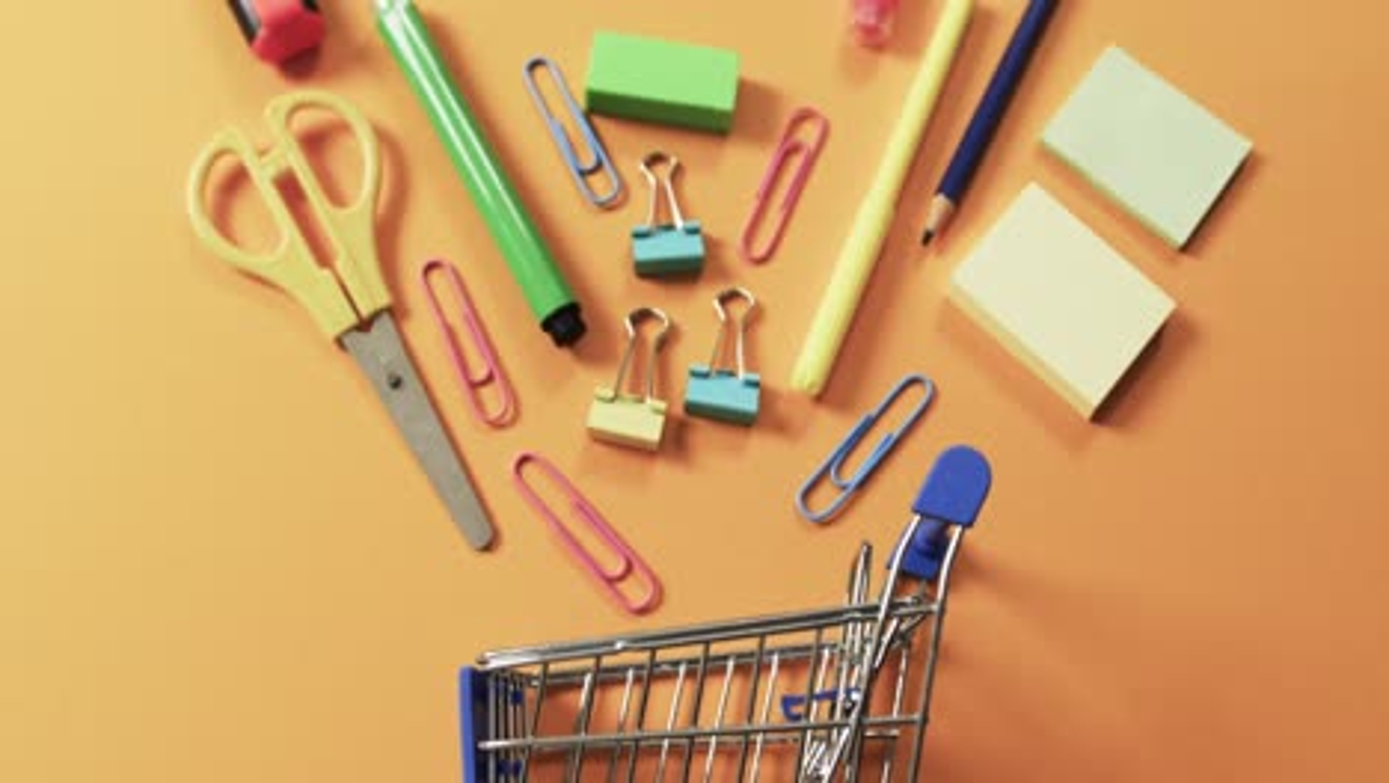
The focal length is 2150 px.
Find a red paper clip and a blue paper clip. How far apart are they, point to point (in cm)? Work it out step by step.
Red paper clip: at (476, 342), depth ~ 57.2 cm
Blue paper clip: at (583, 129), depth ~ 59.2 cm
Difference in the image plane ~ 6.5 cm
Depth difference = 59.2 - 57.2 = 2.0 cm
Straight-line distance = sqrt(difference in the image plane**2 + depth difference**2) = sqrt(6.5**2 + 2.0**2) = 6.8 cm
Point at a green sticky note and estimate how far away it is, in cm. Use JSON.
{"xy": [1061, 301], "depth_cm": 58.1}
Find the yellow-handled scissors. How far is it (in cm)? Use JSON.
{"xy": [342, 277], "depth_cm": 57.1}
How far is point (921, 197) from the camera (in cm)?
59.5
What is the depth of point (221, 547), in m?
0.552
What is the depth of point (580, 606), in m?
0.552
